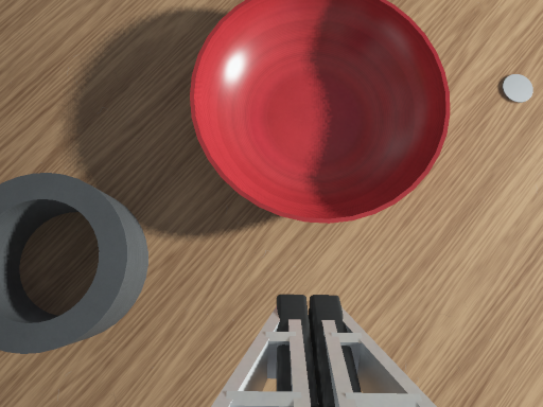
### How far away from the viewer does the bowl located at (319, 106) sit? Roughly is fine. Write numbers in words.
Thirty-two centimetres

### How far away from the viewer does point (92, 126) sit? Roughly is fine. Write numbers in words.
Thirty-one centimetres

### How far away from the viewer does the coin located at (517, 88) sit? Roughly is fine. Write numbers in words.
Thirty-three centimetres

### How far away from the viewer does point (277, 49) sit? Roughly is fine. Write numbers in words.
Thirty-two centimetres

